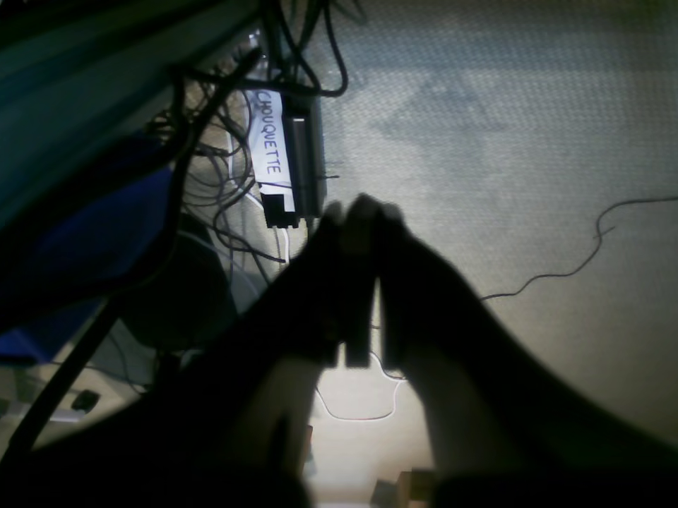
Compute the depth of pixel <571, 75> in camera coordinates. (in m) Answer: 0.607 m.
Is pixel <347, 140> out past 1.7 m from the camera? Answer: No.
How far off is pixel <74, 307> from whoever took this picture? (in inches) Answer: 6.7 in.
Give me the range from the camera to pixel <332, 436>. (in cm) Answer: 140.1 cm.
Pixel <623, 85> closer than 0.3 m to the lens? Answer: No.
